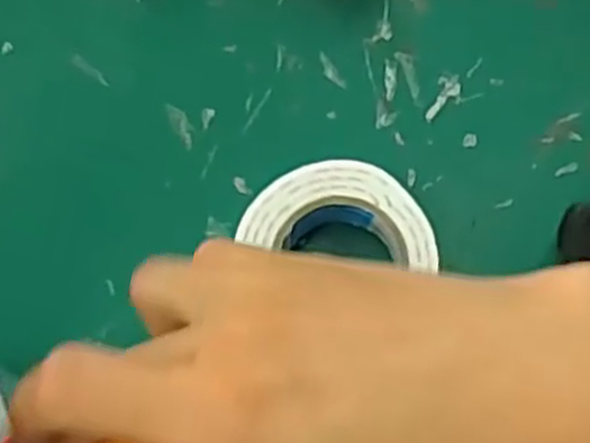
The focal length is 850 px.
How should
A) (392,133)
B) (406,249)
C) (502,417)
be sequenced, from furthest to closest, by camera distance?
(392,133), (406,249), (502,417)

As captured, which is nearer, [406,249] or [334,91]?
[406,249]

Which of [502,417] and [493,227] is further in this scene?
[493,227]

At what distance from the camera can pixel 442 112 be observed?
30.7 cm

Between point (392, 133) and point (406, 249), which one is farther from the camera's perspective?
point (392, 133)

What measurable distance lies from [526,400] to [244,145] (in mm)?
153

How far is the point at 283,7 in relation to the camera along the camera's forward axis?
1.061 ft

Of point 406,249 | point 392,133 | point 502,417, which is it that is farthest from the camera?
point 392,133

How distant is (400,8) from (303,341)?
0.557 ft

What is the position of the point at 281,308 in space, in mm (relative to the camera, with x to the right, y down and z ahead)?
(-3, 20, 204)

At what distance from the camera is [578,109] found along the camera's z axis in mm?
303

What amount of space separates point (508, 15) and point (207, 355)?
0.191 metres

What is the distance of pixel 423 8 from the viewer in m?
0.320

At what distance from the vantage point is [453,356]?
0.190 m

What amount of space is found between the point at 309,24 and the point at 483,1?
0.068 meters

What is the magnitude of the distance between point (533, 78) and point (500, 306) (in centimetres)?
13.8

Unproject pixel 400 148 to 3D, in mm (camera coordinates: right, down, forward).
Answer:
(38, -26, 302)

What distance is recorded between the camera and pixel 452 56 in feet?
1.028

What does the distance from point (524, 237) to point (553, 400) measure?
11.1 cm

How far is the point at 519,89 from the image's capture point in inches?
12.12

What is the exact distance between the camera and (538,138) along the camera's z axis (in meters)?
0.301

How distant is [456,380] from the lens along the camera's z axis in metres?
0.187

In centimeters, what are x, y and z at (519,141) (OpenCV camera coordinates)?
(8.1, -2.9, 30.1)
